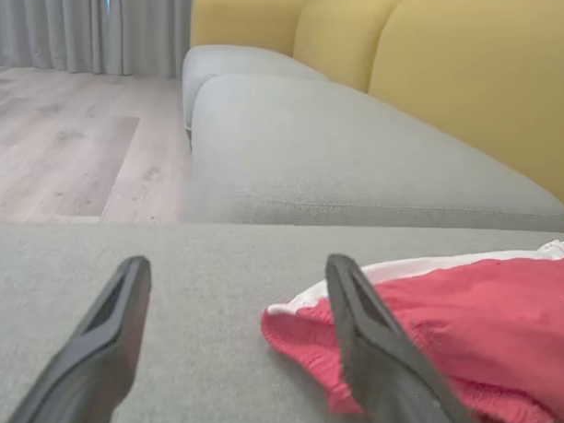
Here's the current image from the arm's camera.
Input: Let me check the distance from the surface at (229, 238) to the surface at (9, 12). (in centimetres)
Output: about 369.2 cm
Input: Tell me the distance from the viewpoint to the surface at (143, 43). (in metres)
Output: about 3.445 m
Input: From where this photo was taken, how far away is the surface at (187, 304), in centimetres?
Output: about 28.8 cm
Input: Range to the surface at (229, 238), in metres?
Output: about 0.397 m
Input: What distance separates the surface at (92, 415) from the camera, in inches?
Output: about 2.6 in
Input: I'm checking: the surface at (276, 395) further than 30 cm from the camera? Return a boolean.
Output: false
